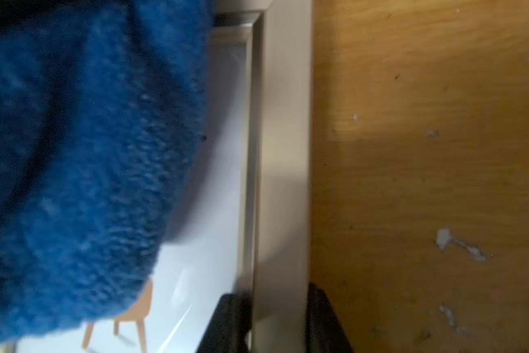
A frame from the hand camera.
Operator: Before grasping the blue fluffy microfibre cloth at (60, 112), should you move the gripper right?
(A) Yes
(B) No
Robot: (B)
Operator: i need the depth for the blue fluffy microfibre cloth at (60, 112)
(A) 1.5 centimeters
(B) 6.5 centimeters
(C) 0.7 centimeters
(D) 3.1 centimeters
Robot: (B)
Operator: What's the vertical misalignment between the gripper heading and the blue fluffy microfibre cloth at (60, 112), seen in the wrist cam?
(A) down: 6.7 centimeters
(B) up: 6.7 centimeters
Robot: (B)
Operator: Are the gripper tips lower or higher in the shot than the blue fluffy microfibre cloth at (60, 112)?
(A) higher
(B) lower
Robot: (B)
